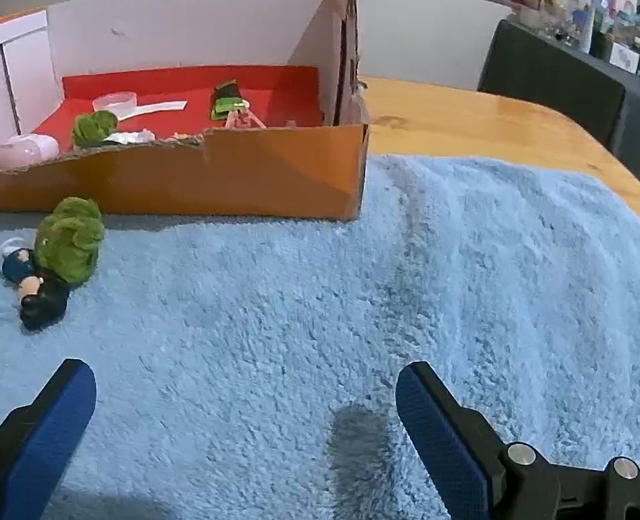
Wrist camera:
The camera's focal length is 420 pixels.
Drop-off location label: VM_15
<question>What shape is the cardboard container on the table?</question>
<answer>It is a rectangular box with an open front.</answer>
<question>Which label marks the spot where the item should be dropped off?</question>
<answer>It's VM_15.</answer>
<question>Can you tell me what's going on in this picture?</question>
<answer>An open cardboard box with a red interior and assorted small items inside sits on a fluffy blue cloth over a wooden table, with a few small items lying beside it and two dark gripper fingers in the foreground.</answer>
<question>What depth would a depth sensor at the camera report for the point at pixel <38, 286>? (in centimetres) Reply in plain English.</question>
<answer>The camera is 14.1 cm from the point at pixel <38, 286>.</answer>
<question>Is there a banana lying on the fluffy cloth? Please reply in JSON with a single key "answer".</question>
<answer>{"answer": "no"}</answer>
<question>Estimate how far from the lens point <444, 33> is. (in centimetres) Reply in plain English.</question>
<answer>Roughly 116.9 cm.</answer>
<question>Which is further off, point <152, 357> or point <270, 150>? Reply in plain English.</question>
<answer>Point <270, 150> is more distant.</answer>
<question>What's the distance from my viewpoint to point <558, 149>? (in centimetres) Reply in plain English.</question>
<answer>Depth: 36.5 cm.</answer>
